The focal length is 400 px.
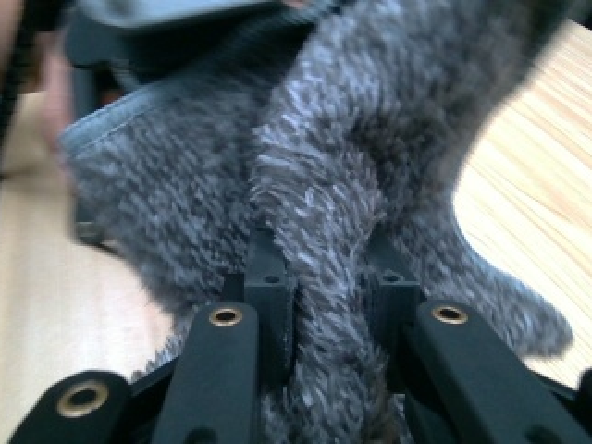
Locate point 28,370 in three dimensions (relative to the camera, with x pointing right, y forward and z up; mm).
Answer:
(-131, 190, -73)

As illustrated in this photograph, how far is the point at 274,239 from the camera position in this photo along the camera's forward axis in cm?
9.0

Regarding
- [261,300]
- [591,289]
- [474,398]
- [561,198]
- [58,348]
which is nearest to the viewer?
[474,398]

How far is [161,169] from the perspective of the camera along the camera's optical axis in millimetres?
93

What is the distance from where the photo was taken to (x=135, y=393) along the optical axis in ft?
0.204

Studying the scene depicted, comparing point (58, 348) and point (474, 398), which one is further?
point (58, 348)

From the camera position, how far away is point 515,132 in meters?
0.332

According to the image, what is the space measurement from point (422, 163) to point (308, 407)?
59 millimetres

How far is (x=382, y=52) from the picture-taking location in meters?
0.082

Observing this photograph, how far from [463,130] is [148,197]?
7.4 centimetres

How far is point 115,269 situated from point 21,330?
0.055 m

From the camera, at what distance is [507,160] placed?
310mm

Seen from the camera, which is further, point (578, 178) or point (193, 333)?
point (578, 178)

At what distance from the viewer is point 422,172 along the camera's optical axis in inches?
3.82

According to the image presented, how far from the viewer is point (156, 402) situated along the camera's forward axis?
0.065 m

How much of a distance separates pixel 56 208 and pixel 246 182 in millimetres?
218

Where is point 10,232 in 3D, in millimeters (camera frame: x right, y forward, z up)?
(-179, 241, -6)

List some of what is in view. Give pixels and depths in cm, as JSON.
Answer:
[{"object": "grey fuzzy cloth", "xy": [332, 176], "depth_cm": 8.5}]
